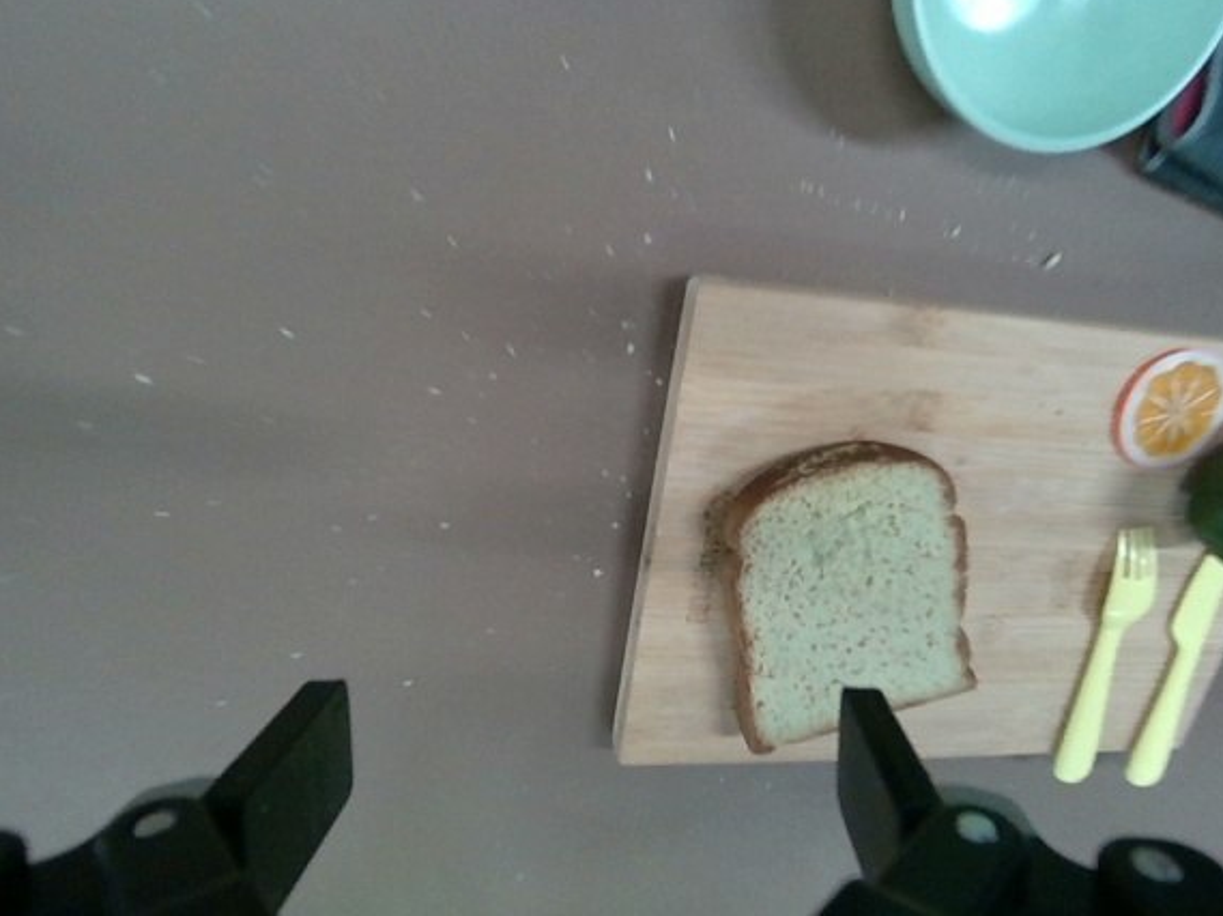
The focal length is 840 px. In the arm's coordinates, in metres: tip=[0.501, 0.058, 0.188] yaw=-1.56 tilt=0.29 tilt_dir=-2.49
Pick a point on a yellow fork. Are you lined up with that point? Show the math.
Yellow fork: at (1131, 592)
Where the gripper would land: (542, 395)
Offset right in the image ≈ 0.278 m
Offset up in the image ≈ -0.114 m
Image right, in the arm's axes = (cos(yaw), sin(yaw)) = (cos(-1.56), sin(-1.56)) = (0.011, -1.000)
Image up, in the arm's axes = (-sin(yaw), cos(yaw)) = (1.000, 0.011)
Move = offset right × image right + offset up × image up = 0.278 × (0.011, -1.000) + (-0.114) × (1.000, 0.011) = (-0.111, -0.279) m
Goal = tip + move = (0.501, 0.058) + (-0.111, -0.279) = (0.390, -0.221) m
Length of the move = √((-0.111)² + (-0.279)²) = 0.300 m
Lined up (within 0.02 m)? 0.300 ≥ 0.02, so no
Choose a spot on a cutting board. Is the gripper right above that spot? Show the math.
Cutting board: at (783, 373)
Where the gripper would land: (542, 395)
Offset right in the image ≈ 0.097 m
Offset up in the image ≈ 0.007 m
Image right, in the arm's axes = (cos(yaw), sin(yaw)) = (cos(-1.56), sin(-1.56)) = (0.011, -1.000)
Image up, in the arm's axes = (-sin(yaw), cos(yaw)) = (1.000, 0.011)
Move = offset right × image right + offset up × image up = 0.097 × (0.011, -1.000) + 0.007 × (1.000, 0.011) = (0.008, -0.097) m
Goal = tip + move = (0.501, 0.058) + (0.008, -0.097) = (0.509, -0.039) m
Length of the move = √(0.008² + (-0.097)²) = 0.097 m
Lined up (within 0.02 m)? 0.097 ≥ 0.02, so no
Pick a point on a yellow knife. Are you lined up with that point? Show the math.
Yellow knife: at (1198, 605)
Where the gripper would land: (542, 395)
Offset right in the image ≈ 0.327 m
Offset up in the image ≈ -0.134 m
Image right, in the arm's axes = (cos(yaw), sin(yaw)) = (cos(-1.56), sin(-1.56)) = (0.011, -1.000)
Image up, in the arm's axes = (-sin(yaw), cos(yaw)) = (1.000, 0.011)
Move = offset right × image right + offset up × image up = 0.327 × (0.011, -1.000) + (-0.134) × (1.000, 0.011) = (-0.130, -0.328) m
Goal = tip + move = (0.501, 0.058) + (-0.130, -0.328) = (0.371, -0.270) m
Length of the move = √((-0.130)² + (-0.328)²) = 0.353 m
Lined up (within 0.02 m)? 0.353 ≥ 0.02, so no
